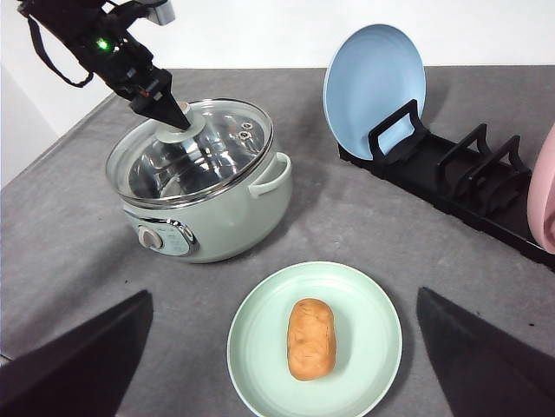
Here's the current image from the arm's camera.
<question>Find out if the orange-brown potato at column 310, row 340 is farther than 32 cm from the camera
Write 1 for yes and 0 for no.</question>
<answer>1</answer>
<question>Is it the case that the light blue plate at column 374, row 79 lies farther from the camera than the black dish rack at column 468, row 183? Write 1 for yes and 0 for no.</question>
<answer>1</answer>
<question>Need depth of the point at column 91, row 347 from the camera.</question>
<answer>9.0 cm</answer>
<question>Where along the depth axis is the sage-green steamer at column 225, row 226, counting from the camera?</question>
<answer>51.2 cm</answer>
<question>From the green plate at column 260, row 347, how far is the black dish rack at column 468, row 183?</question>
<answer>33.6 cm</answer>
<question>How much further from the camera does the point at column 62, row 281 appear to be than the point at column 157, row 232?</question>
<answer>12.3 cm</answer>
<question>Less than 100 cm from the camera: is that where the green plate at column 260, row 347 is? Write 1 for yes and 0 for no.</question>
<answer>1</answer>
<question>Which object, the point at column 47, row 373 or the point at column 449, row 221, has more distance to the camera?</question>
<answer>The point at column 449, row 221</answer>
